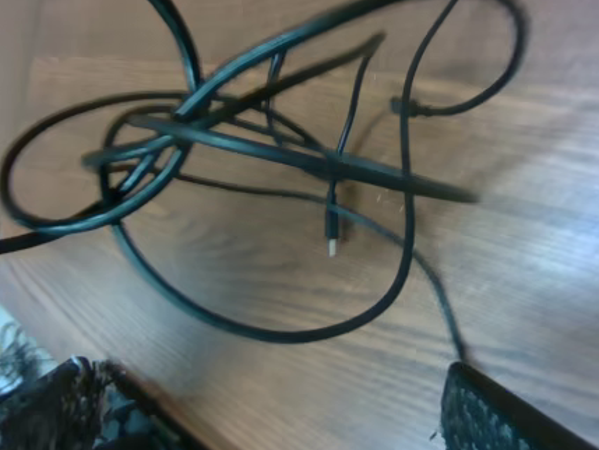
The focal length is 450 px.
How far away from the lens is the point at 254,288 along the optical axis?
1.358ft

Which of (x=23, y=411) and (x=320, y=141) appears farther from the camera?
(x=320, y=141)

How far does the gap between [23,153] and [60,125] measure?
13.1 centimetres

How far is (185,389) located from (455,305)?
29.1 centimetres

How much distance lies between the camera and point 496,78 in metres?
0.303

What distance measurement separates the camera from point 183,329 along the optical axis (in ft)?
1.533

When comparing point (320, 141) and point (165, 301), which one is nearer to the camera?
point (320, 141)

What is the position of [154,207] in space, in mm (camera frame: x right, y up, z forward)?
(-166, 20, 509)

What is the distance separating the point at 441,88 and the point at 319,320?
7.87 inches

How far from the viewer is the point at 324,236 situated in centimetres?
37.4

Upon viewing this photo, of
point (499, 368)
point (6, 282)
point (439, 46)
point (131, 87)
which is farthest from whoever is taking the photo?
point (6, 282)

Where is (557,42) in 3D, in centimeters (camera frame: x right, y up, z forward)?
(15.9, 11.3, 28.3)

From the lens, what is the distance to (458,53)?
31.9 centimetres

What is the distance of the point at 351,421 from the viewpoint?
349mm

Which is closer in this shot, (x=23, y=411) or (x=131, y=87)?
(x=23, y=411)

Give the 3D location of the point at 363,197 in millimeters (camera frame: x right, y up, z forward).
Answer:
(50, 21, 355)

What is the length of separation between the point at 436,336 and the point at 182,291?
26.7 cm

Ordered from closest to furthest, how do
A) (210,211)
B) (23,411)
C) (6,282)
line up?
(23,411)
(210,211)
(6,282)

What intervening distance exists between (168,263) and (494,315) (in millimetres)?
330

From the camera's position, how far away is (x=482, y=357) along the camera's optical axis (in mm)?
298

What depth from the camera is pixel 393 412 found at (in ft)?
1.085

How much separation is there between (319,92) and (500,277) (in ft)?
0.671

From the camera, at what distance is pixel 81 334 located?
583 mm
